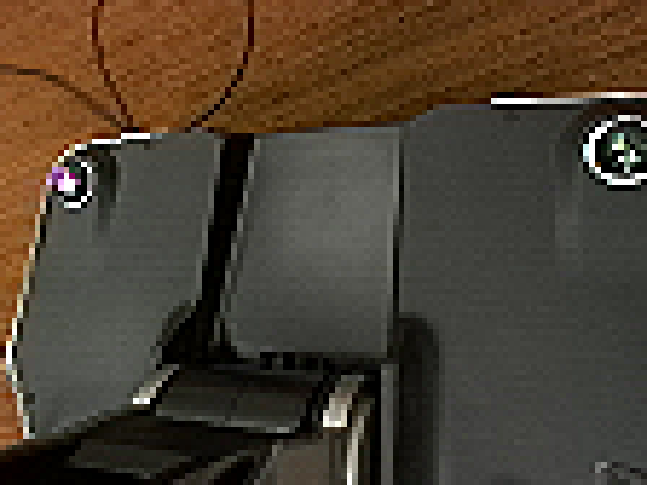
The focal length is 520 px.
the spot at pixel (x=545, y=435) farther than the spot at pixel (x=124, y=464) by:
7.8cm
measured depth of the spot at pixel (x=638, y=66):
61.5cm
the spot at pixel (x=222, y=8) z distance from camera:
82.5cm
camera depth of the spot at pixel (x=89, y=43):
91.8cm
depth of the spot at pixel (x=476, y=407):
38.4cm
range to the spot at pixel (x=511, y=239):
40.8cm
